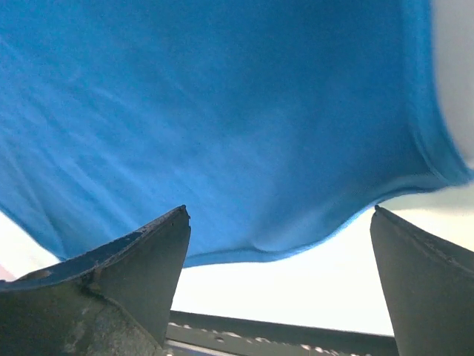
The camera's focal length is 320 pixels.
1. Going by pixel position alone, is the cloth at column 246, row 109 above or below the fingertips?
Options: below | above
above
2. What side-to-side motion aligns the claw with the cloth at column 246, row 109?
1.6 cm to the left
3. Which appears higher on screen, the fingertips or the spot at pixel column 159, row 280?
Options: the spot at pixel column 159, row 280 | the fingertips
the fingertips
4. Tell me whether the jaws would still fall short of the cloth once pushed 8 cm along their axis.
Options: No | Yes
No
